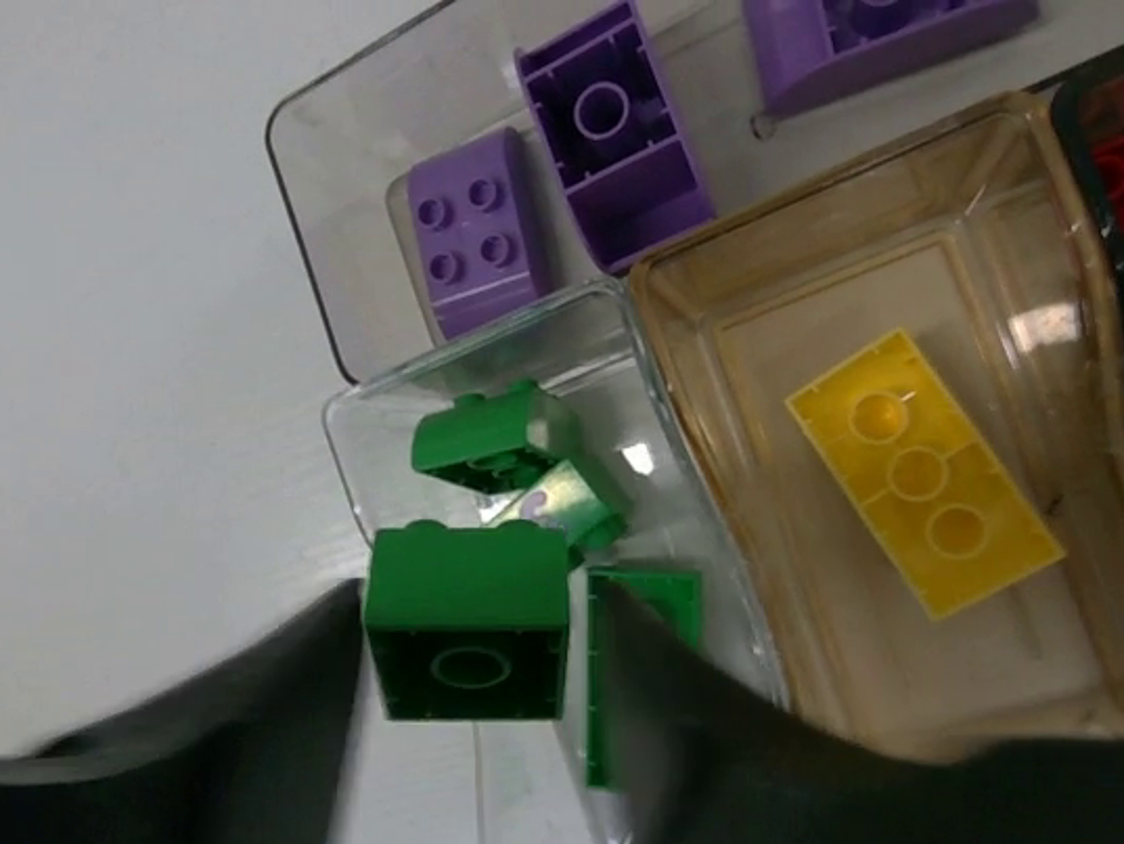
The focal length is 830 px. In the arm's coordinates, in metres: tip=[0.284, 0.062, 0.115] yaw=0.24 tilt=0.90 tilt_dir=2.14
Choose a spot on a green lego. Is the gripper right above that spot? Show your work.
Green lego: at (465, 618)
Going straight down, the gripper lands at: (482, 602)
Offset right in the image ≈ 0.005 m (measured parallel to the ground, though from here the point appears left of the landing spot)
Offset up in the image ≈ 0.001 m
Image right, in the arm's axes = (cos(yaw), sin(yaw)) = (cos(0.24), sin(0.24)) = (0.971, 0.238)
Image up, in the arm's axes = (-sin(yaw), cos(yaw)) = (-0.238, 0.971)
Move = offset right * image right + offset up * image up = 0.005 * (0.971, 0.238) + 0.001 * (-0.238, 0.971) = (0.005, 0.002) m
Target = tip + move = (0.284, 0.062) + (0.005, 0.002) = (0.289, 0.064) m
Length of the move = sqrt(0.005^2 + 0.002^2) = 0.005 m
Lined up (within 0.02 m)? 0.005 < 0.02, so yes
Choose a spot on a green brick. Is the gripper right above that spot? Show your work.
Green brick: at (670, 591)
Going straight down, the gripper lands at: (482, 602)
Offset right in the image ≈ 0.015 m
Offset up in the image ≈ -0.009 m
Image right, in the arm's axes = (cos(yaw), sin(yaw)) = (cos(0.24), sin(0.24)) = (0.971, 0.238)
Image up, in the arm's axes = (-sin(yaw), cos(yaw)) = (-0.238, 0.971)
Move = offset right * image right + offset up * image up = 0.015 * (0.971, 0.238) + (-0.009) * (-0.238, 0.971) = (0.017, -0.005) m
Target = tip + move = (0.284, 0.062) + (0.017, -0.005) = (0.301, 0.057) m
Length of the move = sqrt(0.017^2 + (-0.005)^2) = 0.018 m
Lined up (within 0.02 m)? 0.018 < 0.02, so yes
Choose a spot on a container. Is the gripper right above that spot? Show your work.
Container: at (953, 239)
Going straight down, the gripper lands at: (482, 602)
Offset right in the image ≈ 0.084 m
Offset up in the image ≈ 0.082 m
Image right, in the arm's axes = (cos(yaw), sin(yaw)) = (cos(0.24), sin(0.24)) = (0.971, 0.238)
Image up, in the arm's axes = (-sin(yaw), cos(yaw)) = (-0.238, 0.971)
Move = offset right * image right + offset up * image up = 0.084 * (0.971, 0.238) + 0.082 * (-0.238, 0.971) = (0.062, 0.100) m
Target = tip + move = (0.284, 0.062) + (0.062, 0.100) = (0.346, 0.162) m
Length of the move = sqrt(0.062^2 + 0.100^2) = 0.118 m
Lined up (within 0.02 m)? 0.118 >= 0.02, so no
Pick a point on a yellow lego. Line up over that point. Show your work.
Yellow lego: at (911, 461)
Going straight down, the gripper lands at: (482, 602)
Offset right in the image ≈ 0.074 m
Offset up in the image ≈ 0.026 m
Image right, in the arm's axes = (cos(yaw), sin(yaw)) = (cos(0.24), sin(0.24)) = (0.971, 0.238)
Image up, in the arm's axes = (-sin(yaw), cos(yaw)) = (-0.238, 0.971)
Move = offset right * image right + offset up * image up = 0.074 * (0.971, 0.238) + 0.026 * (-0.238, 0.971) = (0.066, 0.043) m
Target = tip + move = (0.284, 0.062) + (0.066, 0.043) = (0.350, 0.105) m
Length of the move = sqrt(0.066^2 + 0.043^2) = 0.079 m
Lined up before moving (within 0.02 m)? 0.079 >= 0.02, so no
